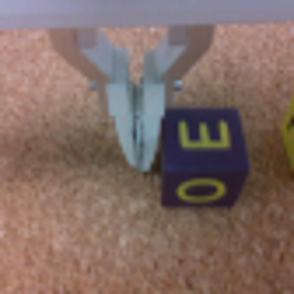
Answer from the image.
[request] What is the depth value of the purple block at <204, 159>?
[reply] 15.3 cm
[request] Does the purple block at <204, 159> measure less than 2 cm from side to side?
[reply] no
